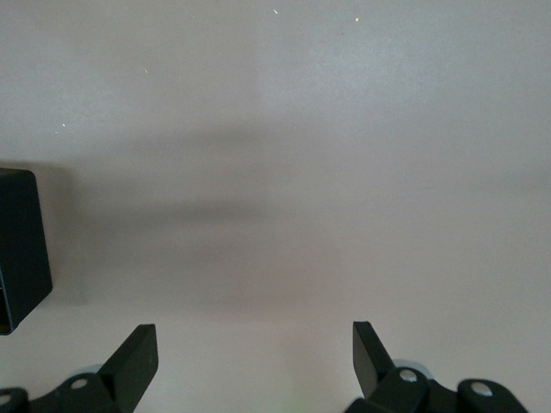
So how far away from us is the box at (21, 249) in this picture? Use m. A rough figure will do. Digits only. 0.50
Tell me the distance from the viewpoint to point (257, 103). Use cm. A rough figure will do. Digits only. 48
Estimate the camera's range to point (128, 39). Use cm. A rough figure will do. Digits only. 46
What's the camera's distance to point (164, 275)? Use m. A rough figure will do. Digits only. 0.57
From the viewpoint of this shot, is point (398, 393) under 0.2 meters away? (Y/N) Y.
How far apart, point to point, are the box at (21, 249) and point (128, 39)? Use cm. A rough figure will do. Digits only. 35
